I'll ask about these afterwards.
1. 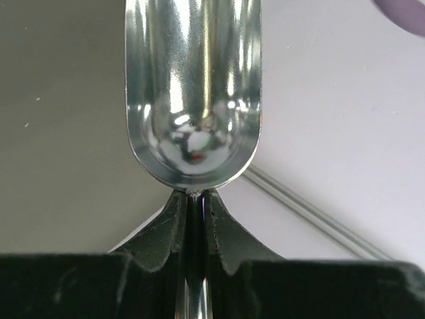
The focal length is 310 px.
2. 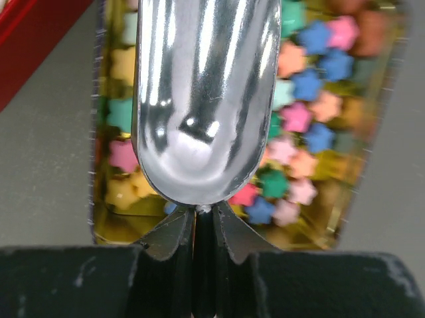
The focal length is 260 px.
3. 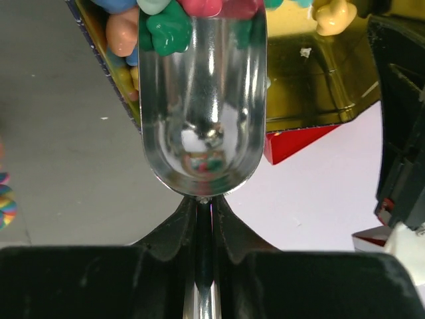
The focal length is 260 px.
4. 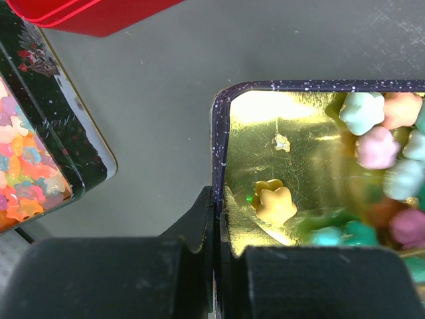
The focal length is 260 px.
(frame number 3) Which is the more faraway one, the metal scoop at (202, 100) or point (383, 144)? Point (383, 144)
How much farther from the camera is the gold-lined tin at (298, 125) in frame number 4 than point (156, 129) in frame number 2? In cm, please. 5.0 cm
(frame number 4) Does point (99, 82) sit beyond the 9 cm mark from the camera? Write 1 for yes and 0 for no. 1
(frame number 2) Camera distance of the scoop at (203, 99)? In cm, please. 10.4 cm
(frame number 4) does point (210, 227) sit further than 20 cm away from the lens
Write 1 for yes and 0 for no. 0
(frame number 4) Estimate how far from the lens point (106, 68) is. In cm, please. 21.8 cm
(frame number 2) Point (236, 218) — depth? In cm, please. 10.3 cm
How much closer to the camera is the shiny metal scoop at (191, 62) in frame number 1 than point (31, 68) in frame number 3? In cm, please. 2.9 cm
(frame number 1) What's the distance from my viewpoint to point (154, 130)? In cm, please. 12.8 cm
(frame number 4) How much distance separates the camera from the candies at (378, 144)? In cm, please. 15.3 cm
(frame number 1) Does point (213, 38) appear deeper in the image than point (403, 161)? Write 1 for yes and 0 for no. 0
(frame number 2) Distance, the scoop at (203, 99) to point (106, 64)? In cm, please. 9.6 cm
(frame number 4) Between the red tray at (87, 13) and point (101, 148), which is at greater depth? Point (101, 148)
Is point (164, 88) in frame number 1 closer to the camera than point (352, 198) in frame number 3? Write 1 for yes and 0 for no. 1
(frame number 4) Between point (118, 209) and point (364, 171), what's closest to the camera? Point (364, 171)
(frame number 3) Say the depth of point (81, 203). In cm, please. 34.5 cm
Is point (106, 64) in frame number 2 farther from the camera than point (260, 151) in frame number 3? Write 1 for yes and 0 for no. 1
